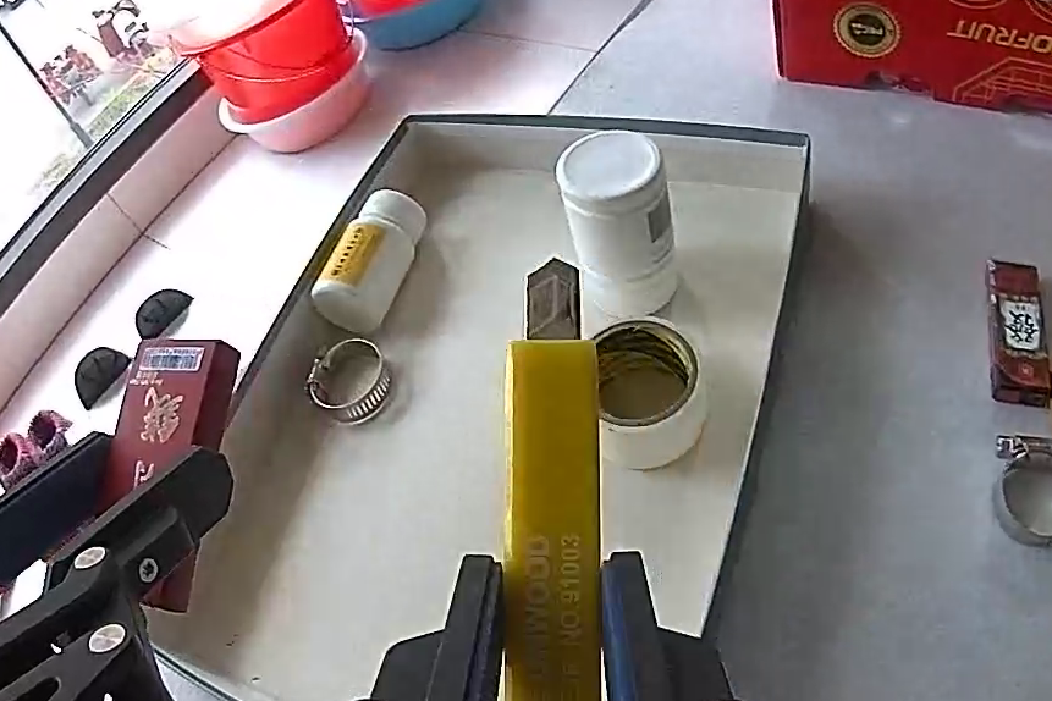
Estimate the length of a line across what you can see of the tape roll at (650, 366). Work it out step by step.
Physical size ≈ 5.4 cm
Opposite edges: (647, 318), (655, 468)
Size in pixels = √((655 - 647)² + (468 - 318)²) = 150 px
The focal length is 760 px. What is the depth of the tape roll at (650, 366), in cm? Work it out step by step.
Distance = focal length × physical size / size in pixels = 760 × 5.4 / 150 = 27.4 cm
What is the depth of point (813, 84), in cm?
37.1
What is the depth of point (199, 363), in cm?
17.2
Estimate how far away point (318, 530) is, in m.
0.290
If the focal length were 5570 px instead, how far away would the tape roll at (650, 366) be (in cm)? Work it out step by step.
Distance = focal length × physical size / size in pixels = 5570 × 5.4 / 150 = 200.5 cm
